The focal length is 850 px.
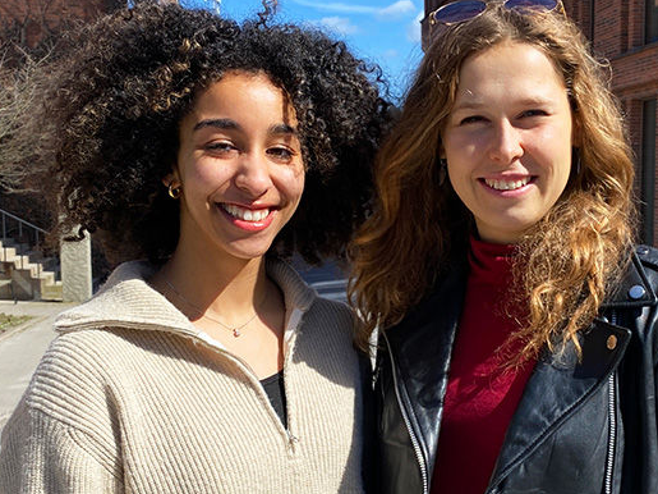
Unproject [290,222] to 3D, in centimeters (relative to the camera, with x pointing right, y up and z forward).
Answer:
(-10, 7, 241)

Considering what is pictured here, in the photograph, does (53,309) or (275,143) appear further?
(53,309)

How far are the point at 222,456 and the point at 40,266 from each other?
1584 cm

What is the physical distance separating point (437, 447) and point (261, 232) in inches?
24.0

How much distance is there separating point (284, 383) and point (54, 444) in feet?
1.67

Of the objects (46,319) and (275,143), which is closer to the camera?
(275,143)

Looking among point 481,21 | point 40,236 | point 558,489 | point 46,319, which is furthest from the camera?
point 40,236

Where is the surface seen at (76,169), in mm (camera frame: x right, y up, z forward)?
(-605, 185, 2155)

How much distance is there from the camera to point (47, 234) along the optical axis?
2456mm

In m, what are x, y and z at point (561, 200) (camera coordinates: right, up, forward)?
(0.54, 0.11, 1.95)

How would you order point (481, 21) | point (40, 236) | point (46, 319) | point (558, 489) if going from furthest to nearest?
point (40, 236) > point (46, 319) > point (481, 21) > point (558, 489)

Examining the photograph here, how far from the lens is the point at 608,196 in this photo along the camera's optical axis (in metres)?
1.95

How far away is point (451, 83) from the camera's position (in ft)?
6.37

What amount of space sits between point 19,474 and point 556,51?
4.54ft

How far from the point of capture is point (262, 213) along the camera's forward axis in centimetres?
192

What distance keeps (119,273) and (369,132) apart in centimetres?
78

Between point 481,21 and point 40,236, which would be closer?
point 481,21

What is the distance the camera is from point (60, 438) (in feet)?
5.15

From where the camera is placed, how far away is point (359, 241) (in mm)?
2234

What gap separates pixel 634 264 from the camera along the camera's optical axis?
1.73 metres

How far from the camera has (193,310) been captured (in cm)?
197

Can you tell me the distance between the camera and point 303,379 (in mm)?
1912

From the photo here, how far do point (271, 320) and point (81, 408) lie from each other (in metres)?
0.58
